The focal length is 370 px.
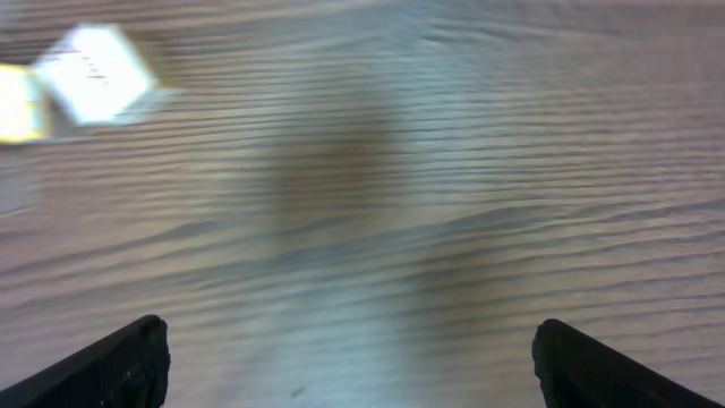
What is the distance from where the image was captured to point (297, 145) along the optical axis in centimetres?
18.0

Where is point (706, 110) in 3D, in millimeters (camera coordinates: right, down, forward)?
(162, -43, 171)

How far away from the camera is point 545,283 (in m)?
0.190

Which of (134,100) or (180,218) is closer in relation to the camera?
(134,100)

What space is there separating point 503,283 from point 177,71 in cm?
19.4

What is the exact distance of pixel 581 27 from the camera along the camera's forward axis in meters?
0.165

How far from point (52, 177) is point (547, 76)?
25.0 cm

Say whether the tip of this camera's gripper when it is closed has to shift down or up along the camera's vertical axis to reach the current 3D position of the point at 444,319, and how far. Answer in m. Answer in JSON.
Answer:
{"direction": "down", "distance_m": 0.027}

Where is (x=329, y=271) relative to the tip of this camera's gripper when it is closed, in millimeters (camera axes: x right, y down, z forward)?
(-16, 1, 97)

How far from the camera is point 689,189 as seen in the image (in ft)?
0.584

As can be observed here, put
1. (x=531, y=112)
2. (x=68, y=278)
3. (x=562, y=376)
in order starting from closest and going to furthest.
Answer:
(x=562, y=376) → (x=531, y=112) → (x=68, y=278)

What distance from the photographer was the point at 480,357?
0.199m

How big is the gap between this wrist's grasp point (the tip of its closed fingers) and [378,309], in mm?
104

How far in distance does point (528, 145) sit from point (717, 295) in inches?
5.06

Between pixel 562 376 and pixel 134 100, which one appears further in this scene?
pixel 134 100

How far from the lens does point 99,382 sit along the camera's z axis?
7.0 centimetres

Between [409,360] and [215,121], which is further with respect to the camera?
[409,360]

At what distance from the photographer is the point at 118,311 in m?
0.201

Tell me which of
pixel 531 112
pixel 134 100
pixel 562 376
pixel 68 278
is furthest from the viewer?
pixel 68 278

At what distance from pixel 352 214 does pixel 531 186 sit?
0.293ft

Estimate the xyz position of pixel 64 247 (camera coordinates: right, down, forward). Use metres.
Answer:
(-0.158, 0.024, 0.194)

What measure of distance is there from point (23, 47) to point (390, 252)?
0.203 meters

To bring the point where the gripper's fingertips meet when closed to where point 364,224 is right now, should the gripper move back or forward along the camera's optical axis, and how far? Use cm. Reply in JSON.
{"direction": "forward", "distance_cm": 9.2}

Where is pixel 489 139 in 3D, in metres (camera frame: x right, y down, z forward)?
(0.063, -0.030, 0.177)

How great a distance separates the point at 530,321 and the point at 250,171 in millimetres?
165

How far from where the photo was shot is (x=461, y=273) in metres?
0.190

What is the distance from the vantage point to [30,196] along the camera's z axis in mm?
188
